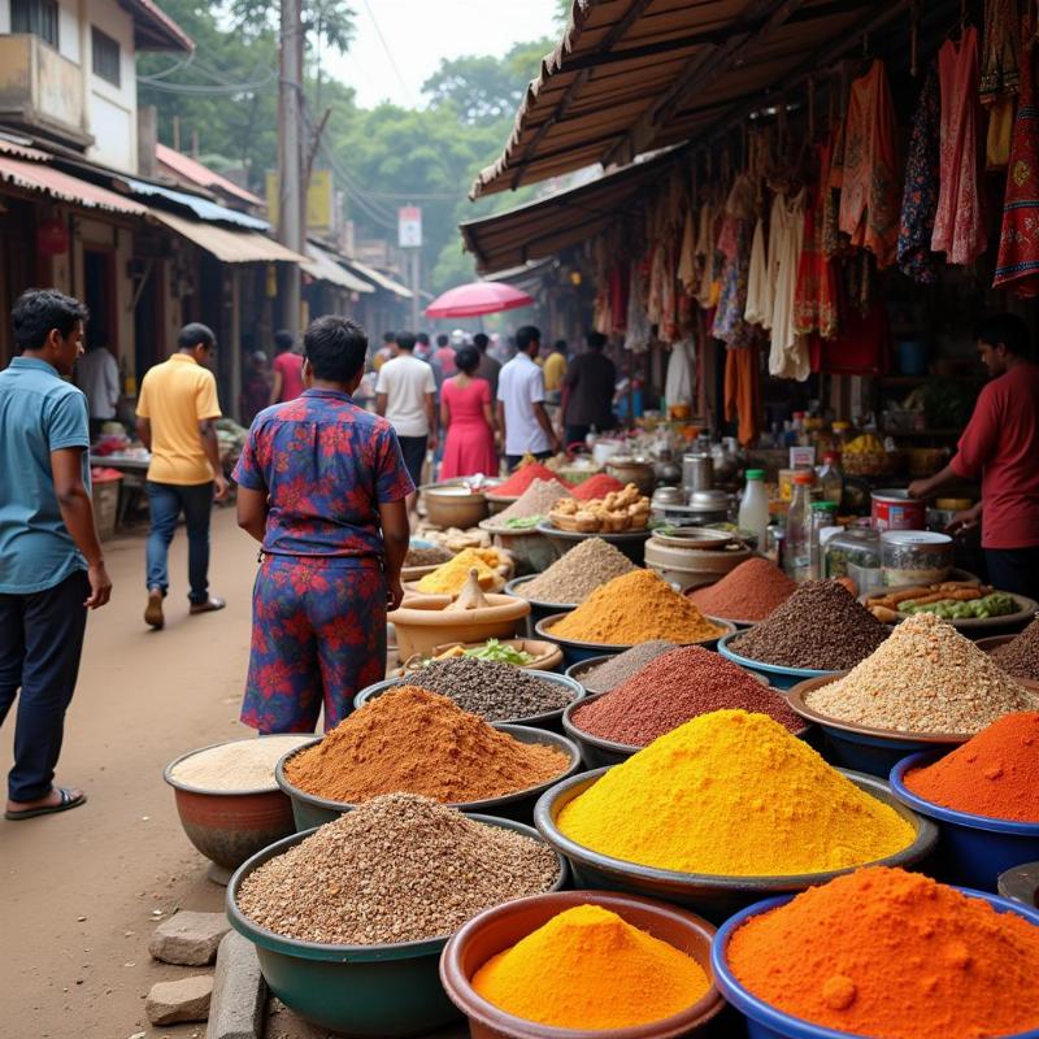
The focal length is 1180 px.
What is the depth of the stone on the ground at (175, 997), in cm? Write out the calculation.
Edge pixels: (145, 1005), (211, 997)
True size ≈ 16.9 cm
Apparent size = √((211 − 145)² + (1005 − 997)²) = 66 px
Depth = focal length × true size / apparent size = 1180 × 16.9 / 66 = 302.2 cm
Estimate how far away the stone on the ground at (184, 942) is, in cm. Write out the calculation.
Edge pixels: (151, 935), (224, 935)
True size ≈ 20.5 cm
Apparent size = 224 − 151 = 73 px
Depth = focal length × true size / apparent size = 1180 × 20.5 / 73 = 331.4 cm
